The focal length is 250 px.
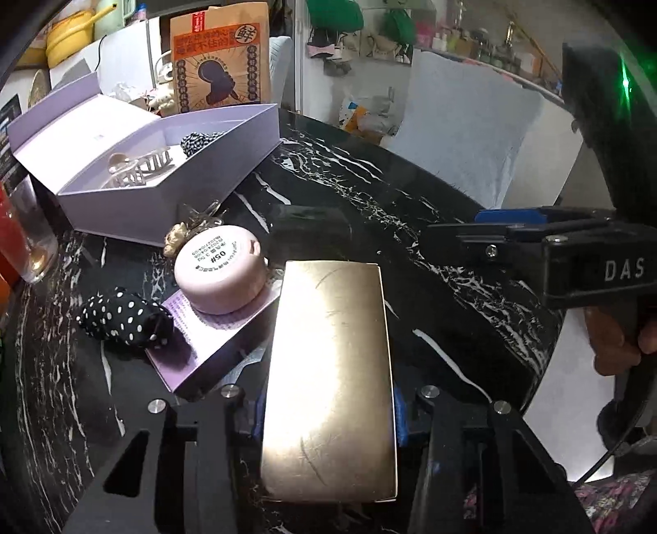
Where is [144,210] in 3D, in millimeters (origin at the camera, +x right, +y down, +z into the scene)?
(-137, -50, 148)

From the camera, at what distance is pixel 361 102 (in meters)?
1.729

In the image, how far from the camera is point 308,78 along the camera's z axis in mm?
1541

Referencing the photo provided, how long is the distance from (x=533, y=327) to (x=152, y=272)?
0.939 feet

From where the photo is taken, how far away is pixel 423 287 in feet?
0.516

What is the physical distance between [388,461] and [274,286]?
0.099 metres

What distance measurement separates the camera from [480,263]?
0.087 metres

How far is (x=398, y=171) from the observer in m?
0.261

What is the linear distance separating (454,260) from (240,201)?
0.187 meters

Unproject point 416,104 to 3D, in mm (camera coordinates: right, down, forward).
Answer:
(292, -568, 646)

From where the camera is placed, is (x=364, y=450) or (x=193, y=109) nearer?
(x=364, y=450)

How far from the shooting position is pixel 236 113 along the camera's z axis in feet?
0.916

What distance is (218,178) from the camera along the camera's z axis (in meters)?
0.195

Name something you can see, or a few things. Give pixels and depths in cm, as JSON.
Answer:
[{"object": "flat gold case", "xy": [329, 370], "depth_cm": 8.4}, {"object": "open lilac box", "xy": [164, 164], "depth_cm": 25.6}, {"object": "polka-dot hair clip", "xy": [123, 318], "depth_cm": 9.0}, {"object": "lilac card", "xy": [197, 349], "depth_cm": 10.8}, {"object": "pink round compact", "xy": [220, 277], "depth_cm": 10.9}]

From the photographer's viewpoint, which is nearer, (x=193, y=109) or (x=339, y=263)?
(x=339, y=263)

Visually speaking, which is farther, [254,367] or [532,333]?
[532,333]

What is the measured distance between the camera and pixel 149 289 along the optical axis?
0.484ft

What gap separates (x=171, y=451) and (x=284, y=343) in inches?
2.24
